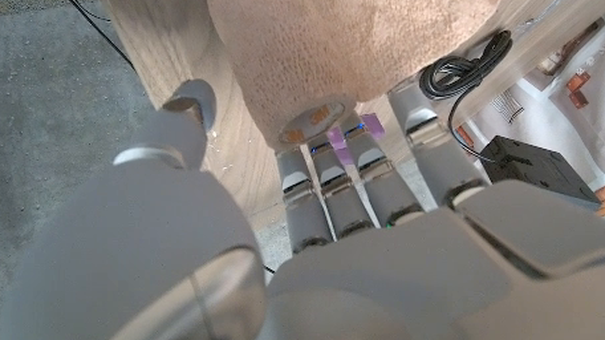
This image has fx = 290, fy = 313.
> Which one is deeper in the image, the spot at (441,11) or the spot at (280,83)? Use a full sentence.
As for the spot at (280,83) and the spot at (441,11), the farther away is the spot at (441,11).
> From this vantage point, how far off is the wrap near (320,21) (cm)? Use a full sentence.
The wrap near (320,21) appears at a camera distance of 12.5 centimetres.
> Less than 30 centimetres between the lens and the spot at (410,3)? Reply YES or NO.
YES.
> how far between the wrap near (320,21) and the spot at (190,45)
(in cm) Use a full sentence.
The estimated distance from the spot at (190,45) to the wrap near (320,21) is 8.5 centimetres.
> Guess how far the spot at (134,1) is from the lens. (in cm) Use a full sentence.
The spot at (134,1) sits 13.4 centimetres from the camera.
